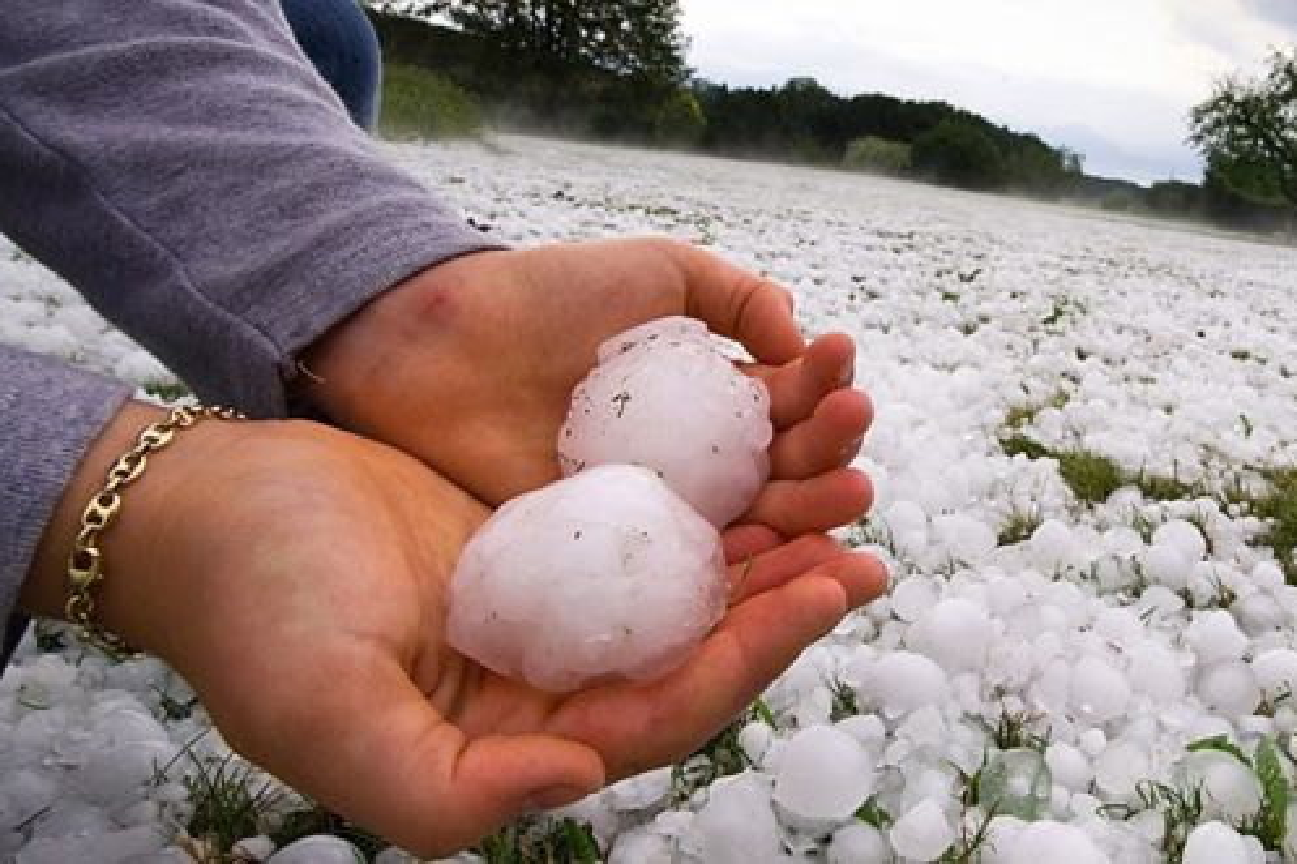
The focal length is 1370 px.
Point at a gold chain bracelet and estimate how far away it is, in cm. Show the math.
Position in the image: (108, 515)
Opposite edges: (71, 619), (181, 405)
Apparent size = sqrt((181 - 71)^2 + (619 - 405)^2) = 241 px
True size: about 5.8 cm
Distance = focal length * true size / apparent size = 1370 * 5.8 / 241 = 33.0 cm
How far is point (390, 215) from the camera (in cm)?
45.1
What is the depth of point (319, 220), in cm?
43.6
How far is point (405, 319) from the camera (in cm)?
44.7
